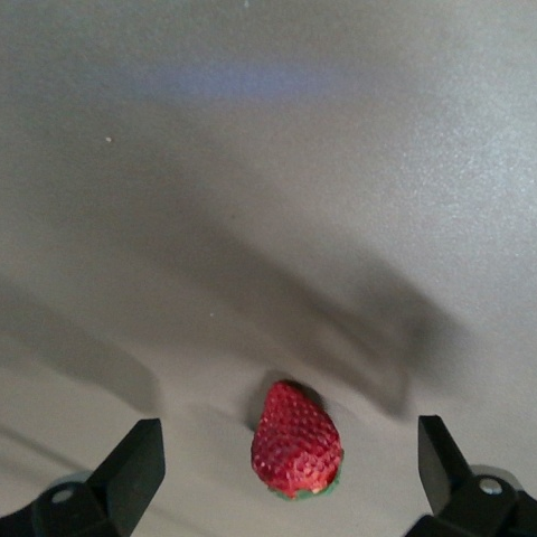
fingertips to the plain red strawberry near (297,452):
3 centimetres.
